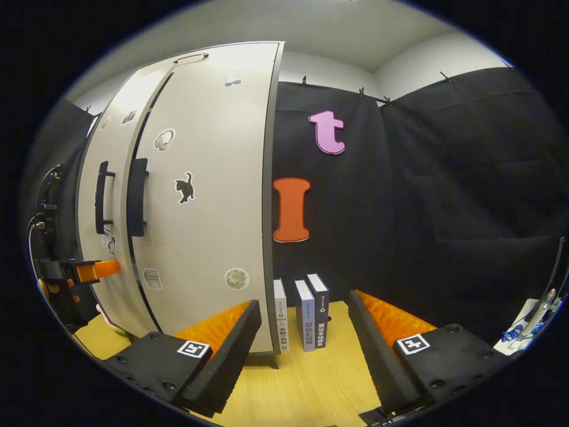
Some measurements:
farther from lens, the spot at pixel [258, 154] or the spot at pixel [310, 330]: the spot at pixel [310, 330]
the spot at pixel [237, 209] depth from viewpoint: 33.5 cm
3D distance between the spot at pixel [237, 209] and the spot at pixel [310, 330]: 48.0 cm
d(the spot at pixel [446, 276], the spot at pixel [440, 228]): 26.0 cm
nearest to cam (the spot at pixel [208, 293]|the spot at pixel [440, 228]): the spot at pixel [208, 293]
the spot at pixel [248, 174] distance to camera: 33.9 cm
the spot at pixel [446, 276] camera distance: 59.1 cm
